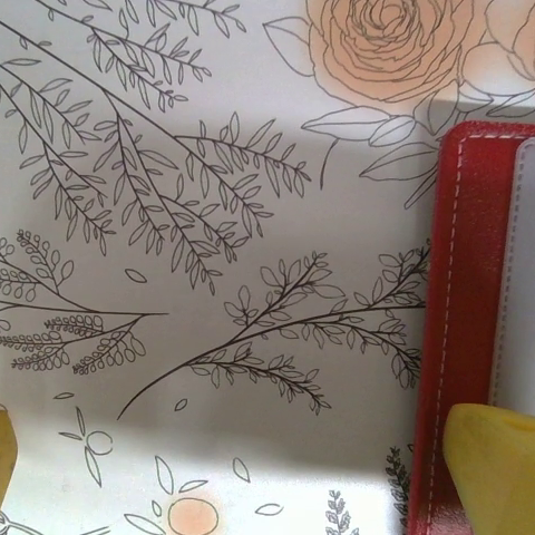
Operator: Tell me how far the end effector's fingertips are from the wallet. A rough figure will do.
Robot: 7 cm
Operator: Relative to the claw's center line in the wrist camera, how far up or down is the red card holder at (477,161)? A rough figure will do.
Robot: up by 5 cm
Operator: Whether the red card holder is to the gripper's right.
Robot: yes
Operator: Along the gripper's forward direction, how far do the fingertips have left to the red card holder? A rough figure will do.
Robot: 2 cm
